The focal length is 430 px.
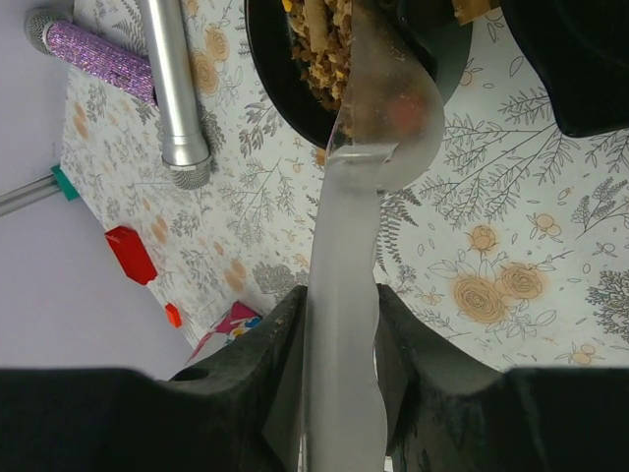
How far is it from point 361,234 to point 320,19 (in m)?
0.140

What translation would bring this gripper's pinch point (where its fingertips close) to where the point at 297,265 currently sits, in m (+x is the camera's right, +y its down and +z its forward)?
(-0.028, 0.012, 0.313)

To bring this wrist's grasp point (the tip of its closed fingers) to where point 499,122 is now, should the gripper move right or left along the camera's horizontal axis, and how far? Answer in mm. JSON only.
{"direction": "right", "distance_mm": 96}

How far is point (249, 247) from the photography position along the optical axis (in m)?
0.514

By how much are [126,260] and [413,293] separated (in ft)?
1.990

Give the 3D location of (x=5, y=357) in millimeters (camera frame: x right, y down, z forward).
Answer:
(-574, 227, 823)

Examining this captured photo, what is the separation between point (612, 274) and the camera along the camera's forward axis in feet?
0.767

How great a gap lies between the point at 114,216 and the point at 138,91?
44.1 centimetres

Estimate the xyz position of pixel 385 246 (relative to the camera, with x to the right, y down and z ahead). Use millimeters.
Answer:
(60, 9, 352)

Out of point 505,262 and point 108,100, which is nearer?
point 505,262

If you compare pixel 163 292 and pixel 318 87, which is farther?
pixel 163 292

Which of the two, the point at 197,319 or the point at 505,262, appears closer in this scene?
the point at 505,262

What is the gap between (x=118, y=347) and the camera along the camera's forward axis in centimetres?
92.2

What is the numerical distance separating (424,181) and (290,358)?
0.222m

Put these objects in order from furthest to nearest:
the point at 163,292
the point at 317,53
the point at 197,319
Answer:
1. the point at 163,292
2. the point at 197,319
3. the point at 317,53

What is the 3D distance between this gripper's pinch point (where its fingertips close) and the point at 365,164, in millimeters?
47

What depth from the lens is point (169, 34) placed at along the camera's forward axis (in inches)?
14.68

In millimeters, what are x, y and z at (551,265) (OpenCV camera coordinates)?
(150, 19, 258)

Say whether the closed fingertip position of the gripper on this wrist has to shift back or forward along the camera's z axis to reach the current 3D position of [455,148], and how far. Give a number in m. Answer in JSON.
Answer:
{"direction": "forward", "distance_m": 0.115}

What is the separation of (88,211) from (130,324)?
0.263m

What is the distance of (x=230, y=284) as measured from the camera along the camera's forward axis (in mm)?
605

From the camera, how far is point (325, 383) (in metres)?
0.120

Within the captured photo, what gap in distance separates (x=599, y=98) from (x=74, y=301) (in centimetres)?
98.3

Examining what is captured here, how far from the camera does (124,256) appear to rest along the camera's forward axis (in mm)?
794

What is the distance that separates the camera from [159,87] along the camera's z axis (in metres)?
0.397

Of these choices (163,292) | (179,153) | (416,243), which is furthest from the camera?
(163,292)

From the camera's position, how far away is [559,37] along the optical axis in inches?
6.56
